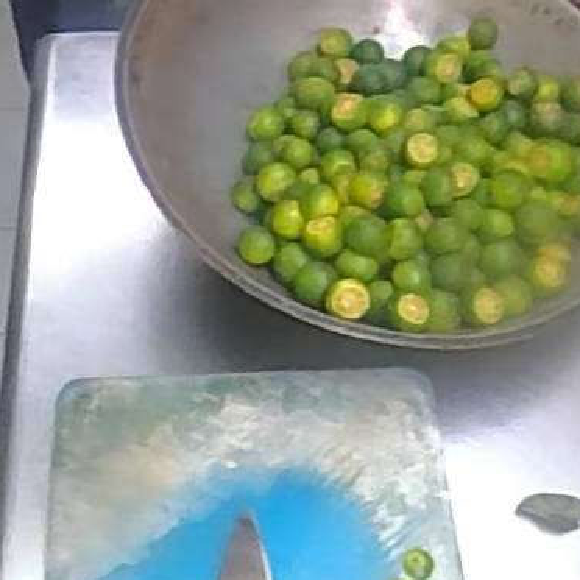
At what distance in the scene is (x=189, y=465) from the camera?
553 millimetres

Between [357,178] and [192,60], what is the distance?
158 mm

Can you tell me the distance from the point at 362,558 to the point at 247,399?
0.12 meters

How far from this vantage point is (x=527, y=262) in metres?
0.60

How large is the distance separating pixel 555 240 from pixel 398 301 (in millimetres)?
127

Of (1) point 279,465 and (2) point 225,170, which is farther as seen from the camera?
(2) point 225,170

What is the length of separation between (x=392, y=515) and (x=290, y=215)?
0.19 metres

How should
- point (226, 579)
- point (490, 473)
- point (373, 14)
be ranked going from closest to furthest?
point (226, 579)
point (490, 473)
point (373, 14)

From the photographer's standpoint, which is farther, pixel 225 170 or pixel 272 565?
pixel 225 170

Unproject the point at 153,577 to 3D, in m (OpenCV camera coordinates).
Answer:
(-0.078, 0.164, 0.515)

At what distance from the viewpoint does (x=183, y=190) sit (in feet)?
2.04

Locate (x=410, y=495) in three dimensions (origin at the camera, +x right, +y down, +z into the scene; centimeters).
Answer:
(7.2, 12.3, 55.5)

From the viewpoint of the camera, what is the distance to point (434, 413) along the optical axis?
588 mm

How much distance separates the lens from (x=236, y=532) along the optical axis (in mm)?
530

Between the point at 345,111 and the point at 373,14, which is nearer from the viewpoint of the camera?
the point at 345,111

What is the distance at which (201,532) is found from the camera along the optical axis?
530 mm

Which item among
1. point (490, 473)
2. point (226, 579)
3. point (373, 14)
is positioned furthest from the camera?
point (373, 14)

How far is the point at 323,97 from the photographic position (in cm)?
67.0

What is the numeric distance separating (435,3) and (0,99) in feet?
3.97

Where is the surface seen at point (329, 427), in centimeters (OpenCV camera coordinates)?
(2.4, 8.6, 57.2)

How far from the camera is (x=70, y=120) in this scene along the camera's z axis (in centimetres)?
72.6

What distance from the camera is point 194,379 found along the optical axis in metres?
0.58

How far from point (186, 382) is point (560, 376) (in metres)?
0.25
